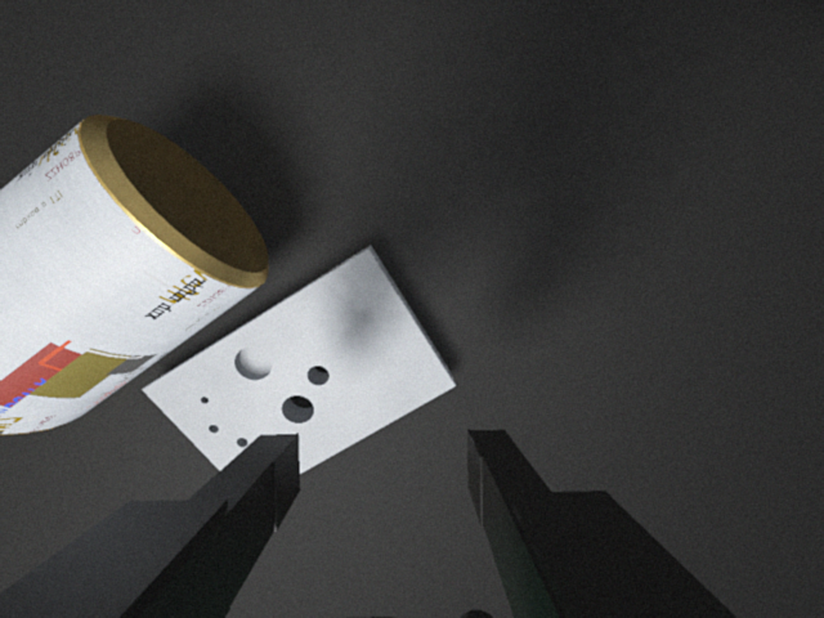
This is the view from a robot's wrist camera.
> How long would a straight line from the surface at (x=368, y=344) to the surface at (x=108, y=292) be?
102 millimeters.
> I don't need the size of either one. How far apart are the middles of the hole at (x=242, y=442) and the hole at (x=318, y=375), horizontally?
58 millimeters.
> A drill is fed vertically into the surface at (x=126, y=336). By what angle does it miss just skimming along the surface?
45°.
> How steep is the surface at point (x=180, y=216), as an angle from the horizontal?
90°.
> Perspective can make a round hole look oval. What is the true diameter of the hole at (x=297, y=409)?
17 millimeters.
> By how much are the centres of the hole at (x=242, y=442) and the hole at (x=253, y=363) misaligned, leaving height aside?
48 millimeters.
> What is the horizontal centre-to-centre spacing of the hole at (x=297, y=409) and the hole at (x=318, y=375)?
23 millimeters.
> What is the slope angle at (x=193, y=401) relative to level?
1°.
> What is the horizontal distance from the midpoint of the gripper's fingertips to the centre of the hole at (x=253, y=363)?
69 millimeters.
